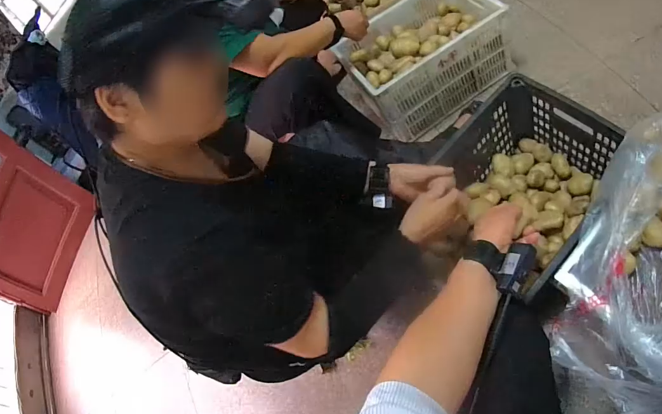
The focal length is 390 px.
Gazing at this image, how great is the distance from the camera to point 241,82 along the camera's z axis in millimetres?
1072

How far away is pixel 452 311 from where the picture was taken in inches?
15.03

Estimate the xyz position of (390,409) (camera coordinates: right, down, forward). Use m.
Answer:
(0.045, 0.184, 0.320)

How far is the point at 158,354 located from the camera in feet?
4.645

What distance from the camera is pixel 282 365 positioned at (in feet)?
2.263

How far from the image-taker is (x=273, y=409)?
1.066 m

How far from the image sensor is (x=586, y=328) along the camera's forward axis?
1.860 ft

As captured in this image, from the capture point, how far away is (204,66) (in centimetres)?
43.3

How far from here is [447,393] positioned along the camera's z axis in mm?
346

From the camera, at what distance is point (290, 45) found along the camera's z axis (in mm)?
906

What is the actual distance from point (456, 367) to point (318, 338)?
0.729ft

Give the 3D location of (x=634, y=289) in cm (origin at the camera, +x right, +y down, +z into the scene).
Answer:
(50.9, 14.5, 50.8)

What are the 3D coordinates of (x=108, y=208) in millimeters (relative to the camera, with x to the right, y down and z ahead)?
(-312, 1, 476)
